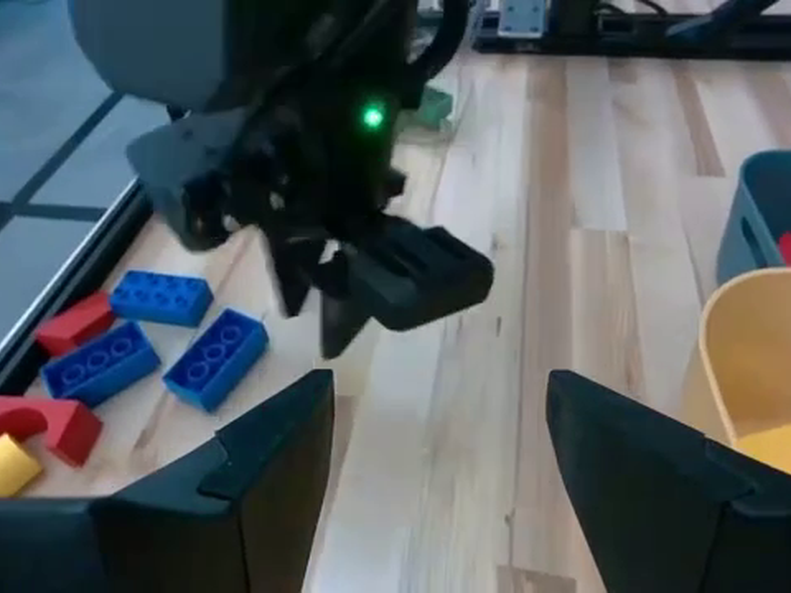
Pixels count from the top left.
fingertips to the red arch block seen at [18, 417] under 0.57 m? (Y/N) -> Y
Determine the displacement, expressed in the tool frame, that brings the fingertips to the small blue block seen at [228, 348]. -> left by 0.119 m; down by 0.091 m; forward by 0.217 m
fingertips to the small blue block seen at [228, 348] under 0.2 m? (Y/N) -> N
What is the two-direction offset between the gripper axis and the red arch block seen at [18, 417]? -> left by 0.238 m; down by 0.119 m
